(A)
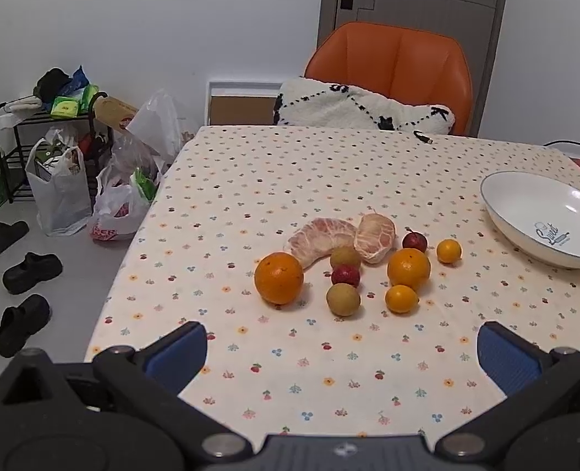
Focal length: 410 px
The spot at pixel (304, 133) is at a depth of 67 centimetres.
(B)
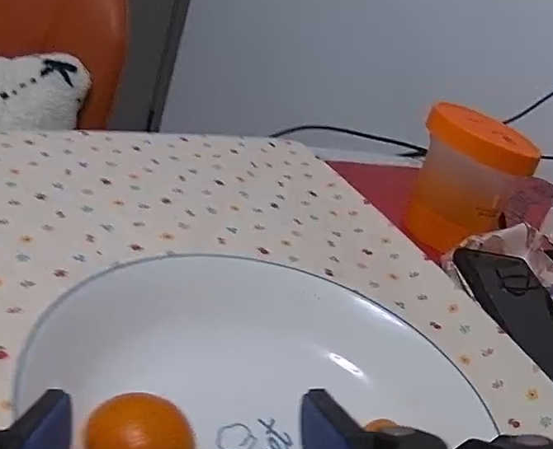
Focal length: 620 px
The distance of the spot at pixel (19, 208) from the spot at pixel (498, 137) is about 36 centimetres.
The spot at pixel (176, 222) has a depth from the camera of 40 centimetres.
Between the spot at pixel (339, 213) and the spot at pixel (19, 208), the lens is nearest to the spot at pixel (19, 208).
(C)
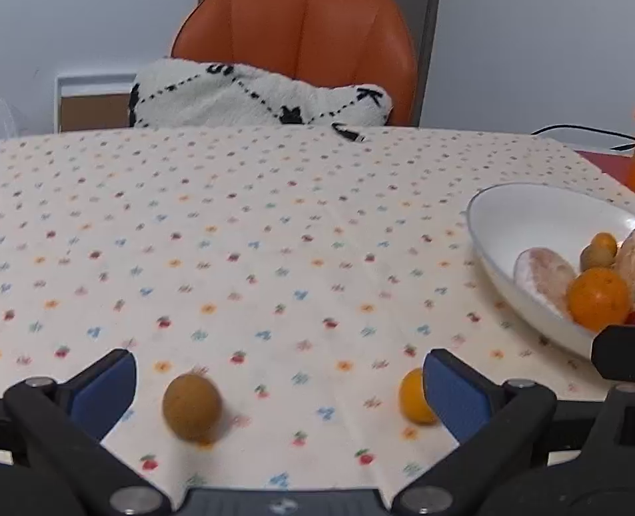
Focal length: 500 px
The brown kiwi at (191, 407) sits 18 centimetres from the camera.
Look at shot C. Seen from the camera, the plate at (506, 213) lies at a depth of 35 centimetres.
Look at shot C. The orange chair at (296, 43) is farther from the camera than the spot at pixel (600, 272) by 67 centimetres.
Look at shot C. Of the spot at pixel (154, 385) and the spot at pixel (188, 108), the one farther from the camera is the spot at pixel (188, 108).
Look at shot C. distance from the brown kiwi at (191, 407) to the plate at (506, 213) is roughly 27 centimetres
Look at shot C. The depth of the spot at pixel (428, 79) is 183 centimetres.
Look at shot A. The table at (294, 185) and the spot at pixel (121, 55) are 163 centimetres apart.
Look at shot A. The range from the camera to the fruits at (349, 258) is 37 centimetres.
